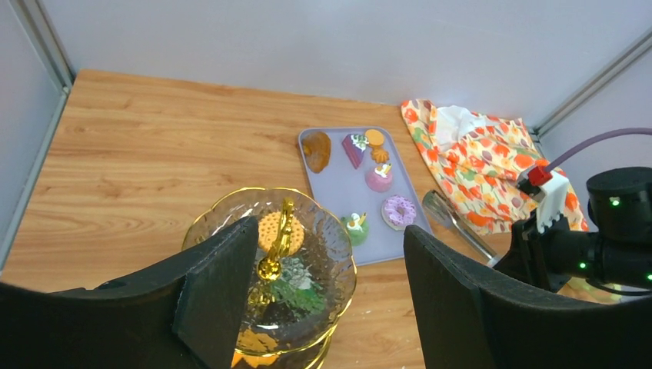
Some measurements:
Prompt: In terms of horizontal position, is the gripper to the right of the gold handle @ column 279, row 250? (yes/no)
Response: Yes.

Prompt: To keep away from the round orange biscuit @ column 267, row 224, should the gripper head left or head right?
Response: right

